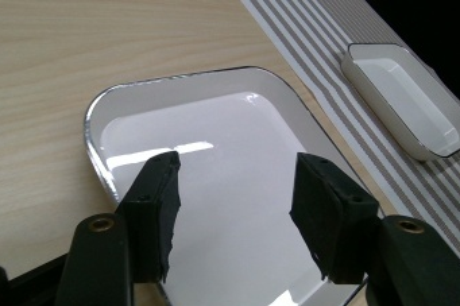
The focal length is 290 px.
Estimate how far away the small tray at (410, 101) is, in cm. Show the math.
Actual size ≈ 16.8 cm
Edge pixels: (355, 43), (456, 152)
Size in pixels = sqrt((456 - 355)^2 + (152 - 43)^2) = 149 px
Distance from the camera = focal length * actual size / size in pixels = 290 * 16.8 / 149 = 32.7 cm
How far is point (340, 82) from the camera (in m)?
0.306
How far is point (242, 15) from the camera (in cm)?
29.7
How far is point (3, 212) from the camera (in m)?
0.128
